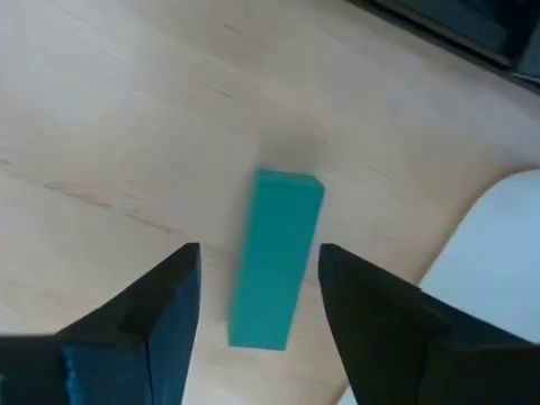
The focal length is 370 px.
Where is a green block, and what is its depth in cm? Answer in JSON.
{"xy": [287, 196], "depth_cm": 13.7}
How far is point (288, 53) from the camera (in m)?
0.132
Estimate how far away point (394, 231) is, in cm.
15.6
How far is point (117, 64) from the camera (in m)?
0.132
